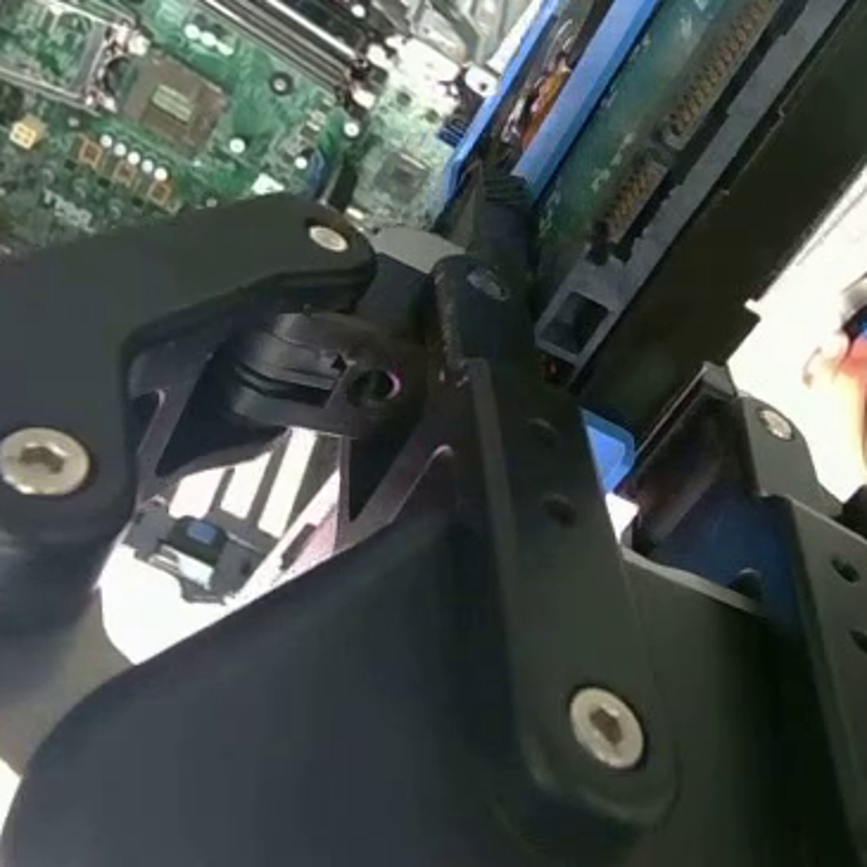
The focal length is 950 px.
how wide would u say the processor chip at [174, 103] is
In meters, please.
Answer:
0.042 m
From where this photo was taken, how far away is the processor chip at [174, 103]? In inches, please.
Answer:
The camera is 17.7 in from the processor chip at [174, 103].
